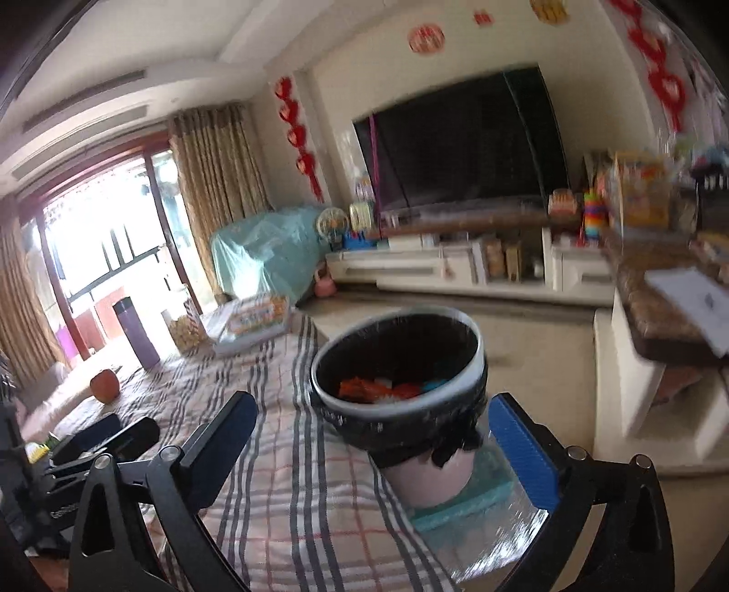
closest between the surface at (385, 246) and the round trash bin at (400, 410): The round trash bin at (400, 410).
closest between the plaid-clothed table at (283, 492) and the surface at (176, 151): The plaid-clothed table at (283, 492).
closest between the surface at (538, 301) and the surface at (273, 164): The surface at (538, 301).
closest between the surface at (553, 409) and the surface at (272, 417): The surface at (272, 417).
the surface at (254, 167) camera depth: 2.6 meters.
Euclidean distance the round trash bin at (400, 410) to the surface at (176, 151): 3.0 meters.
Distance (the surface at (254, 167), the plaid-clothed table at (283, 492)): 3.1 meters.
